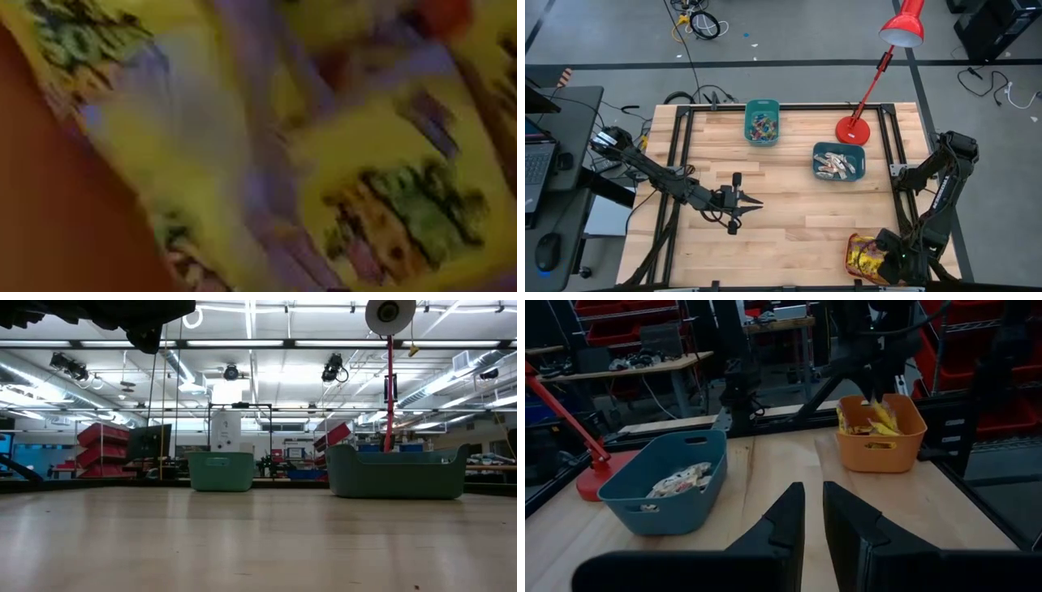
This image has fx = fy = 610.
Roughly how far is the point at (12, 285) from the point at (119, 44) in the actual scene? Report lengths in cm.
Answer:
6.2 cm
I'm trying to figure out if the point at (119, 44) or the square yellow packets seen at (412, 212) is closer to the camera. Which?
Answer:
The point at (119, 44)
How far does the camera sit from the point at (279, 104)? Report lengths in cm.
Answer:
15.3 cm
what is distance of the point at (506, 175) to the camera
Report lengths in cm.
Answer:
15.1 cm
So how far away from us is the point at (12, 172) in this picture? Report lengths in cm.
Answer:
15.0 cm
